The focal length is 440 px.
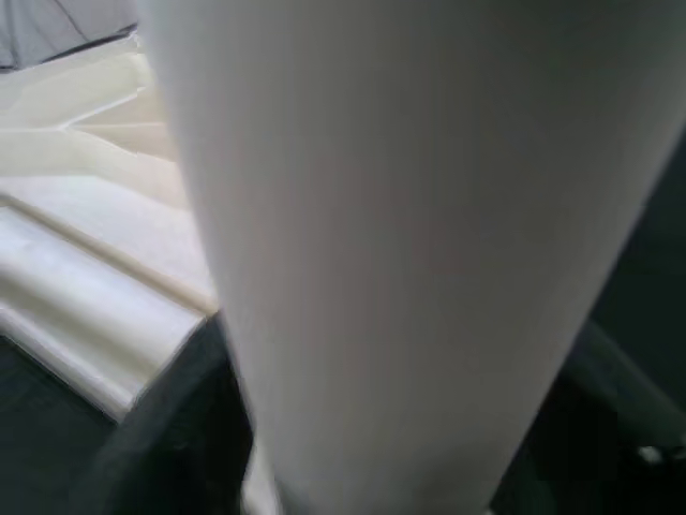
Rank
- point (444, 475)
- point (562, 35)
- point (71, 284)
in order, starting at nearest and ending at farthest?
1. point (562, 35)
2. point (444, 475)
3. point (71, 284)

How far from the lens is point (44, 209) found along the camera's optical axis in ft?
0.66

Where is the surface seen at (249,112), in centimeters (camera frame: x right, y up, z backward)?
(-0.9, 1.4, -4.2)

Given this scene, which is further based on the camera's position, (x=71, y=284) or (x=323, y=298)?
(x=71, y=284)

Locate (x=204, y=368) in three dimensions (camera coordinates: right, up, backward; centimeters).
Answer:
(-2.0, -1.7, -6.4)

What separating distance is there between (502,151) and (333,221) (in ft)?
0.06

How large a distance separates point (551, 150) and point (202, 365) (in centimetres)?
5.4

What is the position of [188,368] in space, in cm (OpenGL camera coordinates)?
(-2.3, -1.7, -6.4)

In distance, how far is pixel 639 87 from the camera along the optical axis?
0.04 m

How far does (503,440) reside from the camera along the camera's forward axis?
0.06 metres

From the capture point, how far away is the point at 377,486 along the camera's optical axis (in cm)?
6.0

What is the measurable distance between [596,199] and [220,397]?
5.4 cm

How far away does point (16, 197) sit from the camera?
8.26 inches

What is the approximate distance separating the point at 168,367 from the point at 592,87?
2.62 inches

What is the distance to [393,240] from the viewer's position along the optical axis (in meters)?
0.05

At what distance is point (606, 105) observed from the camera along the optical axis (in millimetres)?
40

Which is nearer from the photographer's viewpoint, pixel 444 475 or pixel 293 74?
pixel 293 74

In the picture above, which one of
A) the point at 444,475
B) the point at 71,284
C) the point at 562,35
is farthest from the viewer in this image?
the point at 71,284

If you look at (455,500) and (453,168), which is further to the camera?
(455,500)

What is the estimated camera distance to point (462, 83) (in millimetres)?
38

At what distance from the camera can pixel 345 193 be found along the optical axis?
0.04 m

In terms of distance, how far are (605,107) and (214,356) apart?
2.28 inches
